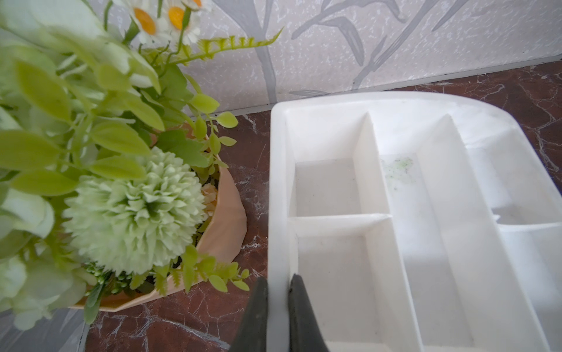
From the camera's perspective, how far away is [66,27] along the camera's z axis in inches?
2.94

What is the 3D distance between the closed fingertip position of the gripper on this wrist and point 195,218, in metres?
0.059

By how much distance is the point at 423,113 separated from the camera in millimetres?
131

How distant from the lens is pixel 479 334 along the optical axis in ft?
0.391

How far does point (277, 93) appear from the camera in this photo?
1.573 feet

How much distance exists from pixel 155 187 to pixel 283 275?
0.076 meters

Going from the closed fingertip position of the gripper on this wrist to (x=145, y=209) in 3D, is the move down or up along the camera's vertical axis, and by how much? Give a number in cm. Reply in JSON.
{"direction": "up", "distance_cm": 3.4}

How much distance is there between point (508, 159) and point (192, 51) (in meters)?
0.234

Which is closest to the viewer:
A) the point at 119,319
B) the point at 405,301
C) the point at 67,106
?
the point at 67,106

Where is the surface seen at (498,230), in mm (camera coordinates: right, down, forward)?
(123, 29, 110)

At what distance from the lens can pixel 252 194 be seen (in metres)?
0.392

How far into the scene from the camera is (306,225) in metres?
0.119

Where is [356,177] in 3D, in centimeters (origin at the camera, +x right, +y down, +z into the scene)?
(6.3, 0.2, 16.1)

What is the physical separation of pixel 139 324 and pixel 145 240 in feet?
1.136

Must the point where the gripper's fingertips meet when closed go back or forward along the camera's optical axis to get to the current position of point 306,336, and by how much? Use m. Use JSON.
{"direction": "back", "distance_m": 0.034}

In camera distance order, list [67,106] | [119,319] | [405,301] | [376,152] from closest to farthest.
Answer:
[67,106], [405,301], [376,152], [119,319]

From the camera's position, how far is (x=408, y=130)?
14.3 centimetres

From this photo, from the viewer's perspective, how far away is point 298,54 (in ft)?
1.324

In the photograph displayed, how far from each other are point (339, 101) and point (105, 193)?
132 mm

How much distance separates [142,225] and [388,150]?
0.570 ft

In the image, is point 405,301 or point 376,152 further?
point 376,152

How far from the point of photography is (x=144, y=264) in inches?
3.96

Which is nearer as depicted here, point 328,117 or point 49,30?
point 49,30

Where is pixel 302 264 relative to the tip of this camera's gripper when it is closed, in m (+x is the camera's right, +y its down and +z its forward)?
(0.016, 0.009, 0.045)

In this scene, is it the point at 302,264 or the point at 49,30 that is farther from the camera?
the point at 302,264

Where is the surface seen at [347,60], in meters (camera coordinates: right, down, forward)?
(0.147, -0.230, 0.425)

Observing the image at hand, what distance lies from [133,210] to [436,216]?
19.0 centimetres
